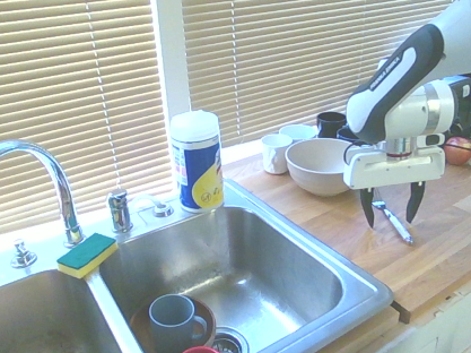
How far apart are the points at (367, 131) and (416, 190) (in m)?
0.27
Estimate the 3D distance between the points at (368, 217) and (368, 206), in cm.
2.8
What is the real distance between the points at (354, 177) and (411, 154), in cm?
11.9
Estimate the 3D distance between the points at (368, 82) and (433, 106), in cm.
11.6
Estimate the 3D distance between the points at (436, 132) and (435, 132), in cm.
0.2
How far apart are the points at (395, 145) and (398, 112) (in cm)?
14.0
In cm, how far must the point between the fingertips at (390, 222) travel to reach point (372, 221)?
4.8
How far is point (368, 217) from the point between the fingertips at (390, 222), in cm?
5.6
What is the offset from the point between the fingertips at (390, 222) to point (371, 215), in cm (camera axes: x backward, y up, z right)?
2.3, 1.8, -4.8
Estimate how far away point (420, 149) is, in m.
0.85
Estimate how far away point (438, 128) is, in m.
0.73
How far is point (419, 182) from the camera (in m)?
0.89
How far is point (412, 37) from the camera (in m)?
0.59
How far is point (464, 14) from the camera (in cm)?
53.0
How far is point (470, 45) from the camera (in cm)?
53.5
